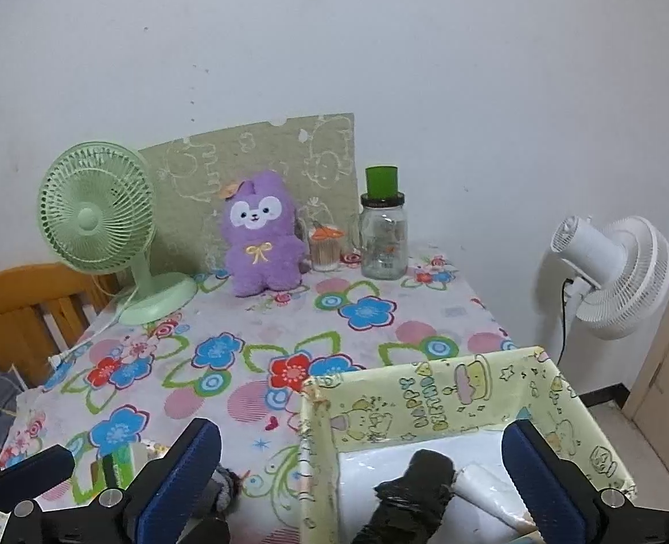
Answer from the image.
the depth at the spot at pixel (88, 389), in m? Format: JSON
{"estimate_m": 0.400}

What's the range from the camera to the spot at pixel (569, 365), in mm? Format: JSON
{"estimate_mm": 949}

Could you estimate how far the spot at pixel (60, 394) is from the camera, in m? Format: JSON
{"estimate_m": 0.390}

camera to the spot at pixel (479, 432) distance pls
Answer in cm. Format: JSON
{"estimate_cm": 27.5}

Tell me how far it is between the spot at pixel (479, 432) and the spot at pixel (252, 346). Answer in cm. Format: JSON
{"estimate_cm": 30.9}

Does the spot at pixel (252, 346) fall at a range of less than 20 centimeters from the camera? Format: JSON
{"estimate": false}

